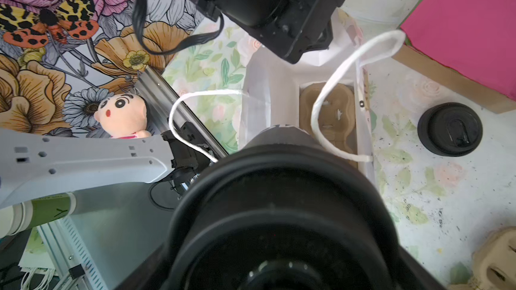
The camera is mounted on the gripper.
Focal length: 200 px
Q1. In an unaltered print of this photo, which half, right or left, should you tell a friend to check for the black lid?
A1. Right

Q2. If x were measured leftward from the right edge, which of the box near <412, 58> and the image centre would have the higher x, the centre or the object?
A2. The centre

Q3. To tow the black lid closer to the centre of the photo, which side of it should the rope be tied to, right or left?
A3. Left

